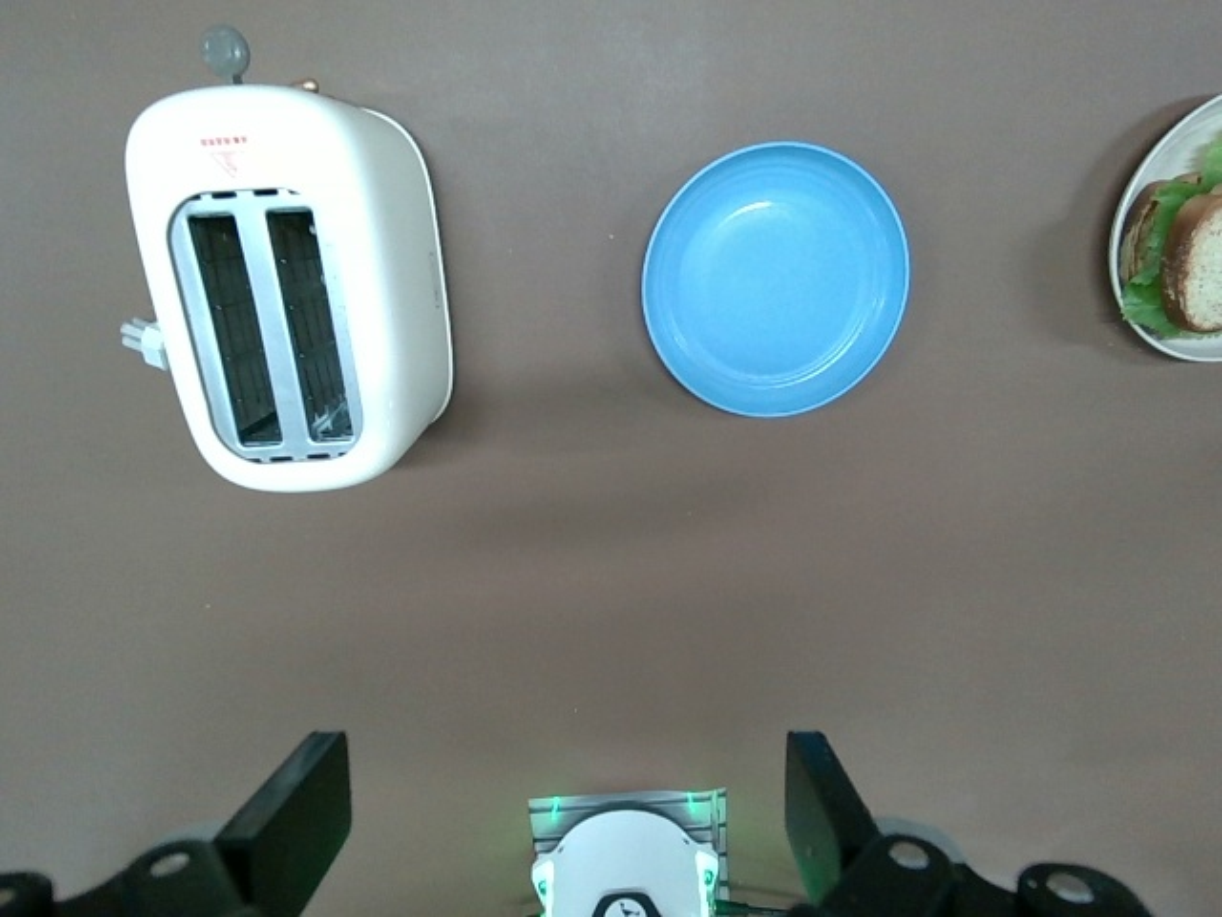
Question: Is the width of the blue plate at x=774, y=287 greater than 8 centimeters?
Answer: yes

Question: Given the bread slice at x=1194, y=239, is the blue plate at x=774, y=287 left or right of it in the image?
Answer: left

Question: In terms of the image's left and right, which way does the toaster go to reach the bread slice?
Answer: right

